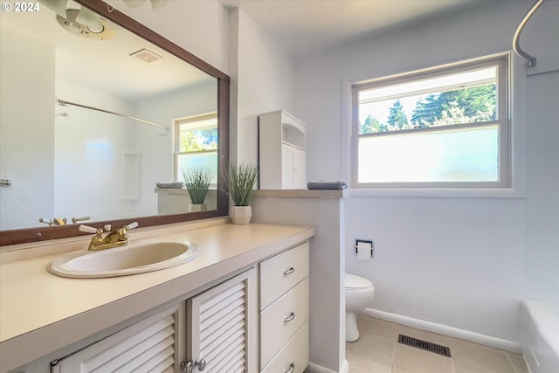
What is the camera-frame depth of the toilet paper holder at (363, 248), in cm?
204.7
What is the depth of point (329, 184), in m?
1.340
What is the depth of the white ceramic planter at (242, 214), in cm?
155.8
